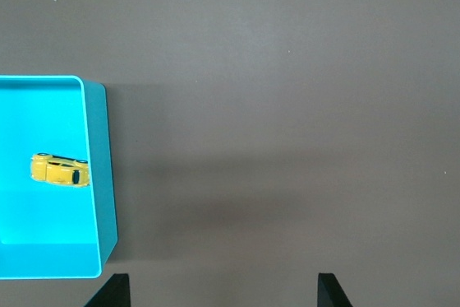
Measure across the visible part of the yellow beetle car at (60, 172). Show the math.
Actual size ~ 4.8 cm
Edges: (58, 183), (63, 157)
Size in pixels = sqrt((63 - 58)**2 + (183 - 157)**2) = 26 px
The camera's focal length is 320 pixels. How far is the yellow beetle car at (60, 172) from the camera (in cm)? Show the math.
Distance = focal length * actual size / size in pixels = 320 * 4.8 / 26 = 59.1 cm
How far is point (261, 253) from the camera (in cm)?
62.8
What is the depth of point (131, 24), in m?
0.527
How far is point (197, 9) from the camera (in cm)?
52.3
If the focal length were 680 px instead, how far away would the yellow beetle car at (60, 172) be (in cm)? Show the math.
Distance = focal length * actual size / size in pixels = 680 * 4.8 / 26 = 125.5 cm
